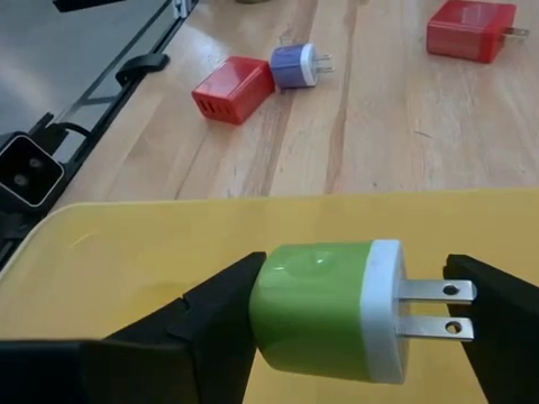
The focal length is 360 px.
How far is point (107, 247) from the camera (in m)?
0.19
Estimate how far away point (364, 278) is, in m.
0.08
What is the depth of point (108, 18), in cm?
294.8
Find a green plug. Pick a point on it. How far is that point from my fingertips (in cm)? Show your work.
Where the fingertips would meet: at (354, 266), depth ≈ 10.9 cm
Green plug: at (328, 309), depth ≈ 8.1 cm
Ahead = object depth - fingertip depth = 8.1 - 10.9 = -2.8 cm
Right of the fingertips ≈ -0.9 cm
Down from the fingertips ≈ 0.5 cm
Total distance = √(ahead² + right² + down²) = √((-2.8)² + (-0.9)² + 0.5²) = 3.0 cm
